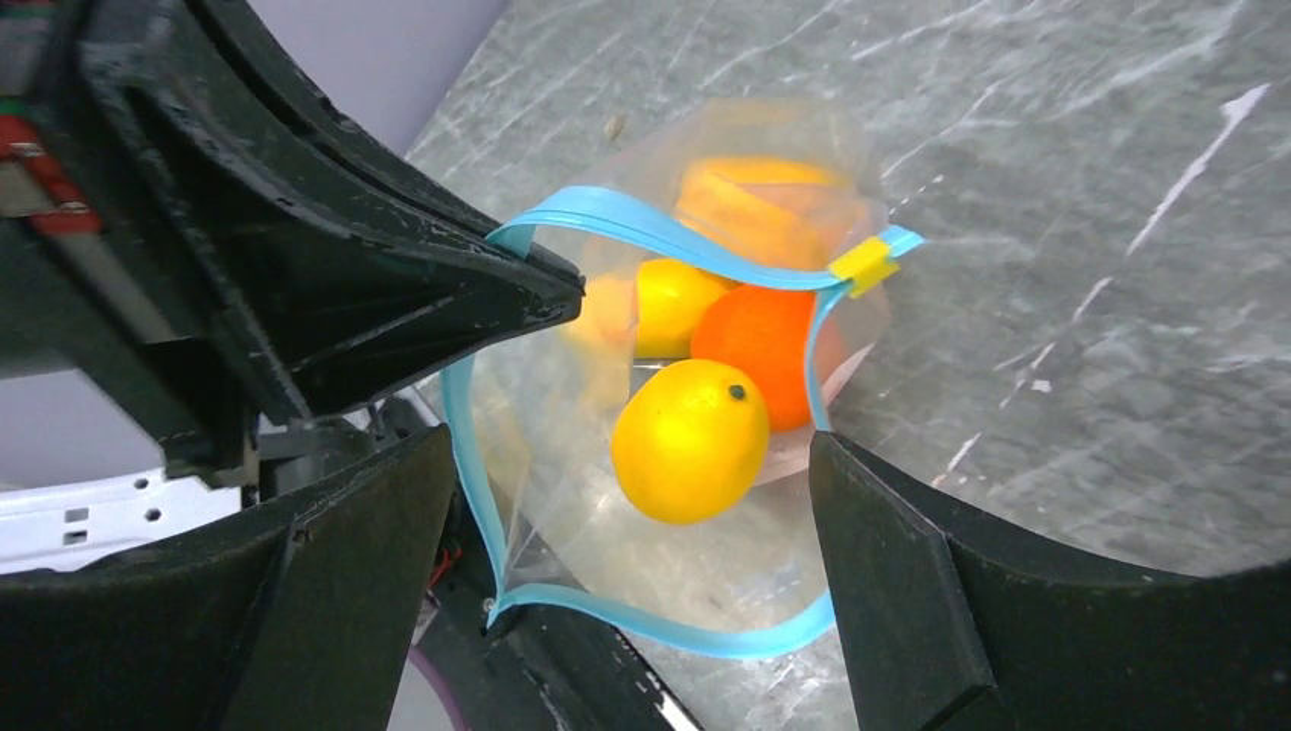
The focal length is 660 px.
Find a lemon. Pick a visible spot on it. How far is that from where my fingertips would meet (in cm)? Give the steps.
Where the fingertips would meet: at (631, 445), depth: about 14.9 cm
Lemon: at (688, 439), depth: about 26.6 cm
Ahead = object depth - fingertip depth = 26.6 - 14.9 = 11.7 cm
Right of the fingertips: about 1.8 cm
Down from the fingertips: about 1.2 cm
Distance = sqrt(ahead^2 + right^2 + down^2) = sqrt(11.7^2 + 1.8^2 + 1.2^2) = 11.9 cm
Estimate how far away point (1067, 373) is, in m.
0.32
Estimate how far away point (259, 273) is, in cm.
14.1
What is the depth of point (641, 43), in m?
0.49
